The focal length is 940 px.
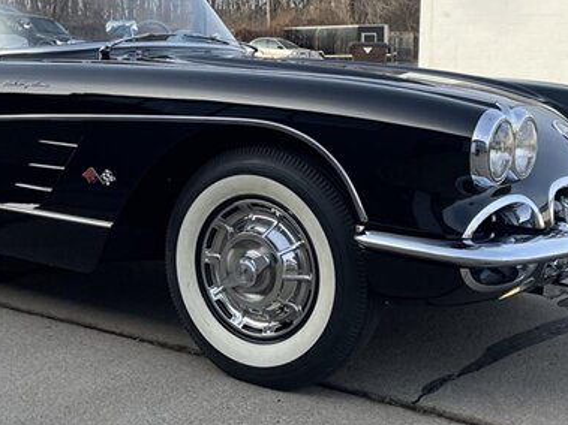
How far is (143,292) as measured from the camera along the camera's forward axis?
4.31 meters

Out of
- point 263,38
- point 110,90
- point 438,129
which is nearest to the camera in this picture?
point 438,129

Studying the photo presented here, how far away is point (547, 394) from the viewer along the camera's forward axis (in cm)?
328

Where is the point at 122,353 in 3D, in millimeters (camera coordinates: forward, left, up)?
(3483, 604, -528)

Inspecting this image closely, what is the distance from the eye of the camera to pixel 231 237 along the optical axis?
3.21 m

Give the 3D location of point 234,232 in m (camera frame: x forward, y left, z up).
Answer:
(3.22, 0.17, -0.07)

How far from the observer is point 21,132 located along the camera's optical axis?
3564mm

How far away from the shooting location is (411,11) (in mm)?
49115

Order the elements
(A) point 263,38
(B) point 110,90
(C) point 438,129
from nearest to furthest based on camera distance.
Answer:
1. (C) point 438,129
2. (B) point 110,90
3. (A) point 263,38

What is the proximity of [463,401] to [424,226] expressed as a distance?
679mm

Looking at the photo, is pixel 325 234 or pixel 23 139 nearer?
pixel 325 234

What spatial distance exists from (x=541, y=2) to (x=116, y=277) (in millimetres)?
24223

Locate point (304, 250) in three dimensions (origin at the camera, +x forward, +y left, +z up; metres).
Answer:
(3.08, -0.07, -0.12)

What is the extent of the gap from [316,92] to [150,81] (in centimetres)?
65

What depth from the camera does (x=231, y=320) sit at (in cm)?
324

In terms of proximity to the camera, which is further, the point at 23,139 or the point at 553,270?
the point at 23,139

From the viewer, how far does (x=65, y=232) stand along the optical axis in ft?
11.4

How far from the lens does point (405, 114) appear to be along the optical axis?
289 centimetres

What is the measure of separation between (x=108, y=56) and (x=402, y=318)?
1655mm

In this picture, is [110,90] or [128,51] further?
[128,51]

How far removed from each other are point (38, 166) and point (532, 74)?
25070mm

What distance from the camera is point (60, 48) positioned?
3905 mm

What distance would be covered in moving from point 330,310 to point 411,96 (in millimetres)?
719
